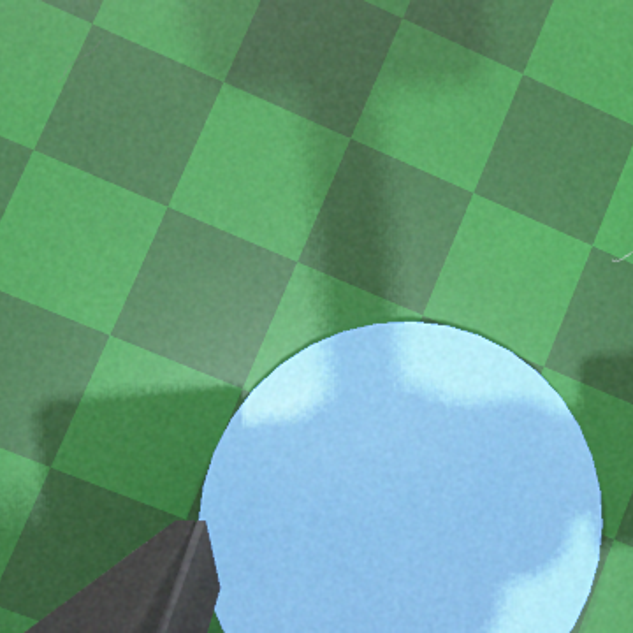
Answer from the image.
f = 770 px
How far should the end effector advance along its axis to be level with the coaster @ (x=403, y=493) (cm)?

4.5 centimetres

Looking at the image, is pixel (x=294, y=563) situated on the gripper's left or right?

left

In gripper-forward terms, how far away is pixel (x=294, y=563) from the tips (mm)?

35 millimetres

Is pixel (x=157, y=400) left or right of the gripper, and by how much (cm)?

6.5 centimetres left

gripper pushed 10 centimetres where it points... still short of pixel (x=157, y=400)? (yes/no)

no

